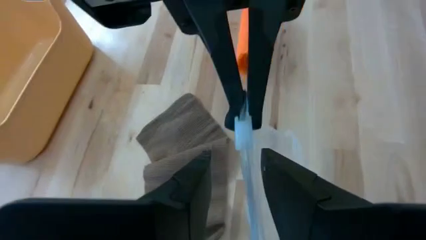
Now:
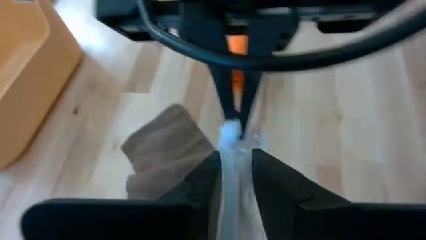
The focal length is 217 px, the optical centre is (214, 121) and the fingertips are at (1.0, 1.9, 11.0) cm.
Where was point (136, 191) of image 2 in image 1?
[152, 180]
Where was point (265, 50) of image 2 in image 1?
[272, 24]
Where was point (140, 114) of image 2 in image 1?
[153, 105]
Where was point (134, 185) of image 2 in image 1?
[150, 174]
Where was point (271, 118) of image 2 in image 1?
[285, 101]
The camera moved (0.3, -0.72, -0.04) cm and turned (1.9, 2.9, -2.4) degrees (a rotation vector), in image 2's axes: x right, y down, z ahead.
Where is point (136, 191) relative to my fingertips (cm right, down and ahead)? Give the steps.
Same point in image 1: (152, 180)
Lens distortion: small
Without the rotation = (152, 180) rotated by (-1.9, -2.9, 2.4) degrees = (137, 186)
Disparity in y = 186 - 191 = -5 px, too small to triangulate
Depth by eye: about 25.0 cm
Right of the camera = (x - centre x) * depth / focal length = (136 - 214) * 25.0 / 217 = -9.0 cm
Down from the camera = (y - centre y) * depth / focal length = (191 - 121) * 25.0 / 217 = 8.1 cm
Offset = (right, down, depth) - fingertips = (-9.0, 8.1, 25.0) - (1.0, 1.9, 11.0) = (-10.0, 6.2, 14.0) cm
Between the fingers? no
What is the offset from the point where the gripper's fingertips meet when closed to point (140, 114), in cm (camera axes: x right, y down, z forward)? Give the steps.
Same point in image 1: (153, 105)
Lens distortion: small
Without the rotation = (153, 105) rotated by (-1.9, -2.9, 2.4) degrees = (142, 109)
Disparity in y = 109 - 114 = -5 px, too small to triangulate
Depth by eye: about 31.3 cm
Right of the camera: about -10.8 cm
Down from the camera: about -1.1 cm
Offset = (right, down, depth) - fingertips = (-10.8, -1.1, 31.3) - (1.0, 1.9, 11.0) = (-11.8, -3.0, 20.3) cm
Between the fingers? no
